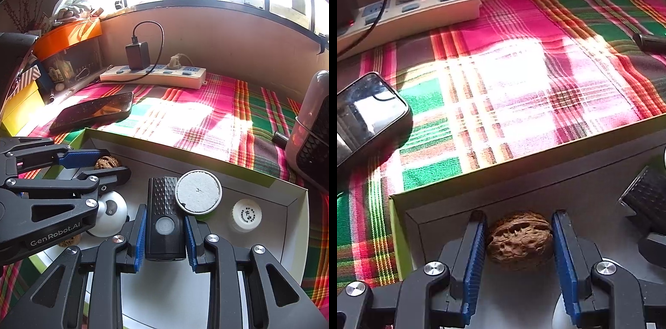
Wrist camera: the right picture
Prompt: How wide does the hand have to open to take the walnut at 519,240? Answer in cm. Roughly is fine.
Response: approx. 3 cm

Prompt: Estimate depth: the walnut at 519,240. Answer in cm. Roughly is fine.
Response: approx. 10 cm

